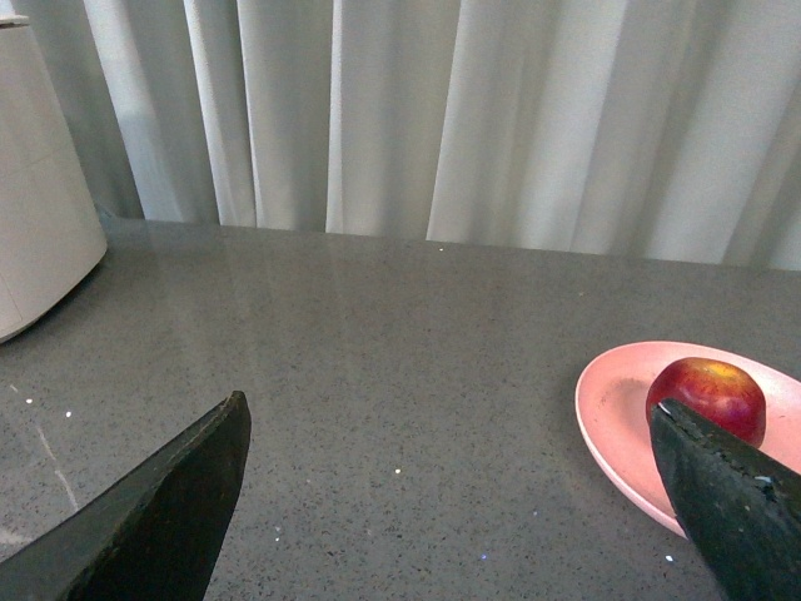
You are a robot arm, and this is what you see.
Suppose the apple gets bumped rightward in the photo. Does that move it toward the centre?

no

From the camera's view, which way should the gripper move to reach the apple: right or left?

right

